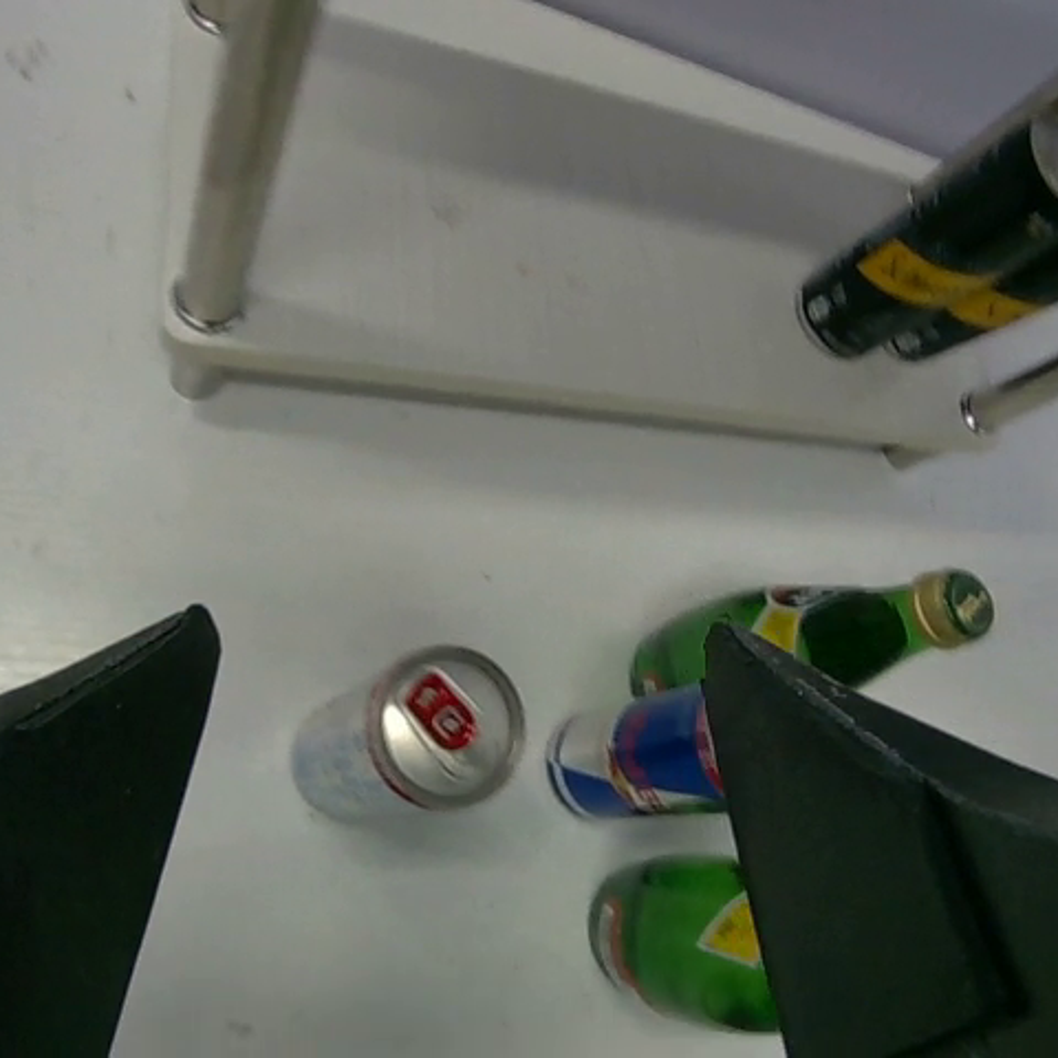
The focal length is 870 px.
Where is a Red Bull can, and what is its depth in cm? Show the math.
Position in the image: (638, 759)
Opposite edges: (619, 706), (642, 813)
Size in the image = sqrt((642 - 619)**2 + (813 - 706)**2) = 109 px
Actual size ~ 4.5 cm
Depth = focal length * actual size / size in the image = 870 * 4.5 / 109 = 35.9 cm
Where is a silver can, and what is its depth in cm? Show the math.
Position in the image: (428, 737)
Opposite edges: (384, 670), (430, 811)
Size in the image = sqrt((430 - 384)**2 + (811 - 670)**2) = 148 px
Actual size ~ 4.5 cm
Depth = focal length * actual size / size in the image = 870 * 4.5 / 148 = 26.5 cm
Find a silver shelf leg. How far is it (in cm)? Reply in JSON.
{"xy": [265, 34], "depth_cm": 22.6}
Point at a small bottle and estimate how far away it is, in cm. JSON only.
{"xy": [849, 633], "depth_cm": 33.9}
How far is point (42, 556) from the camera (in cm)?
36.2
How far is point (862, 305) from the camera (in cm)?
46.1
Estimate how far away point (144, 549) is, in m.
0.38
